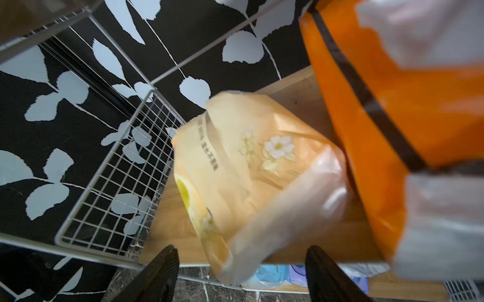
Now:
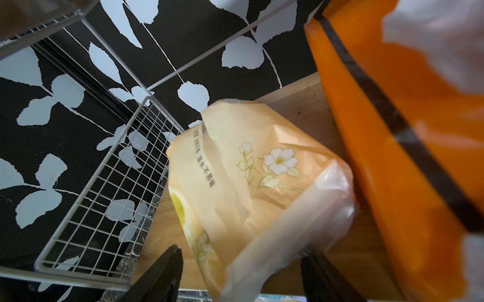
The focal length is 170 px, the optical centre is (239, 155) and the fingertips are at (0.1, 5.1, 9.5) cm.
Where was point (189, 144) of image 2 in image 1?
[193, 131]
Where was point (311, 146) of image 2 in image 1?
[307, 133]
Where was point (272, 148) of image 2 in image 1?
[272, 135]
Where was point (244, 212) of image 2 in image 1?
[245, 192]
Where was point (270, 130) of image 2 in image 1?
[270, 119]
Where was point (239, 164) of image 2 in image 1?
[241, 150]
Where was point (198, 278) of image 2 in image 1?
[201, 253]
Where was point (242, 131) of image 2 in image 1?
[244, 119]
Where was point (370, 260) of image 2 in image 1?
[356, 229]
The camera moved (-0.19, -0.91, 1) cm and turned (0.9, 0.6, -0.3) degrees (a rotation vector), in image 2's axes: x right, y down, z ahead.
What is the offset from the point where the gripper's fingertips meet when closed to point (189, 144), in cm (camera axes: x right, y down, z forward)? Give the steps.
In image 1: (193, 131)
Lens distortion: small, but non-square pixels can throw off triangulation
Depth: about 12.5 cm
Right of the camera = (x - centre x) * depth / focal length = (189 - 239) * 12.5 / 170 = -3.7 cm
Down from the camera = (y - centre y) * depth / focal length = (144 - 155) * 12.5 / 170 = -0.8 cm
Offset = (right, down, depth) - fingertips = (-3.7, -0.8, 12.5) - (0.1, 5.1, 9.5) = (-3.8, -5.9, 3.0) cm
Between the fingers? no
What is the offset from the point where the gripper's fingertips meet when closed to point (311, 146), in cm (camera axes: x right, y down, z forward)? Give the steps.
In image 1: (307, 133)
Lens distortion: small, but non-square pixels can throw off triangulation
Depth: about 7.8 cm
Right of the camera = (x - centre x) * depth / focal length = (311 - 239) * 7.8 / 170 = 3.3 cm
Down from the camera = (y - centre y) * depth / focal length = (146 - 155) * 7.8 / 170 = -0.4 cm
Offset = (right, down, depth) - fingertips = (3.3, -0.4, 7.8) - (0.1, 5.1, 9.5) = (3.2, -5.5, -1.7) cm
Between the fingers? no
